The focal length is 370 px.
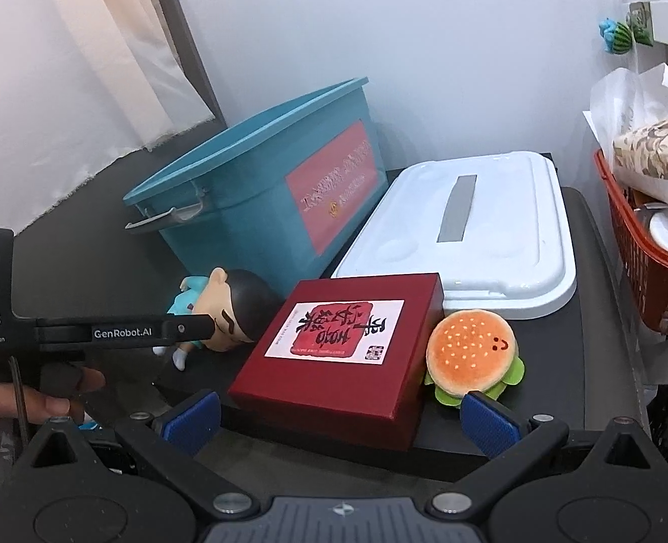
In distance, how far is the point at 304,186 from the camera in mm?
324

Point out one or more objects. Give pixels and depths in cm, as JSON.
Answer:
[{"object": "burger", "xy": [472, 355], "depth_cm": 18.3}]

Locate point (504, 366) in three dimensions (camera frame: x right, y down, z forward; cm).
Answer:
(8.9, 4.8, 17.5)

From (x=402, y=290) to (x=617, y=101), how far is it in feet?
1.013

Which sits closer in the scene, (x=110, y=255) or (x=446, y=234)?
(x=446, y=234)

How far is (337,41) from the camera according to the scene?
448 millimetres

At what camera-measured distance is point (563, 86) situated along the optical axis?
35.6 centimetres

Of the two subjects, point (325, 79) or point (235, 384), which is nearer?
point (235, 384)

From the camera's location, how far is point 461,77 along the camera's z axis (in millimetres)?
414

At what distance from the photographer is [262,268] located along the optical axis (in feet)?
1.066

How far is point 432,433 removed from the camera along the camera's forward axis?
7.31 inches

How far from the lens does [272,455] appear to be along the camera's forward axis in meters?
0.255

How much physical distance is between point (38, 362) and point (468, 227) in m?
0.339

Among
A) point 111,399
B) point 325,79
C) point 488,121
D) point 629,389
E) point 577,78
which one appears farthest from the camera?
point 325,79

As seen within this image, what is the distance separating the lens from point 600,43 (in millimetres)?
294

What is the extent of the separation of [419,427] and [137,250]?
33.7 cm

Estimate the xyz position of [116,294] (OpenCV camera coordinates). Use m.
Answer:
(-0.223, 0.019, 0.336)

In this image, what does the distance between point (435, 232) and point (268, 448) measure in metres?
0.227
